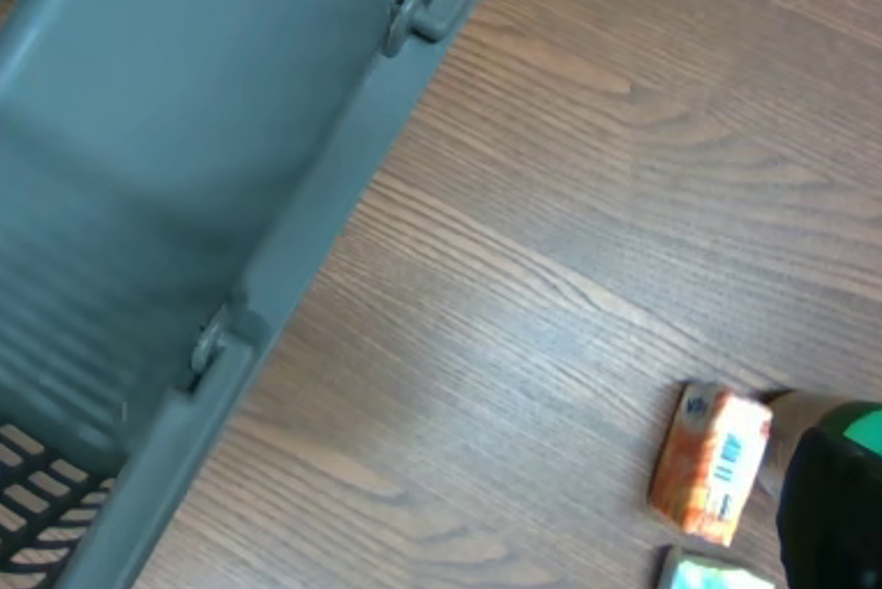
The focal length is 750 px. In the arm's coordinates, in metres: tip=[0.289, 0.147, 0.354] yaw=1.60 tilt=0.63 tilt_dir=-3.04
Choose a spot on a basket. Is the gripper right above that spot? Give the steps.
Basket: pixel (24, 35)
Spot straight below the gripper: (363, 369)
Offset right in the image ≈ -0.211 m
Offset up in the image ≈ 0.201 m
Image right, in the arm's axes = (cos(yaw), sin(yaw)) = (cos(1.60), sin(1.60)) = (-0.029, 1.000)
Image up, in the arm's axes = (-sin(yaw), cos(yaw)) = (-1.000, -0.029)
Move = offset right · image right + offset up · image up = -0.211 · (-0.029, 1.000) + 0.201 · (-1.000, -0.029) = (-0.195, -0.217) m
Goal = tip + move = (0.289, 0.147) + (-0.195, -0.217) = (0.094, -0.070) m
Length of the move = √((-0.195)² + (-0.217)²) = 0.292 m
Lined up (within 0.02 m)? 0.292 ≥ 0.02, so no
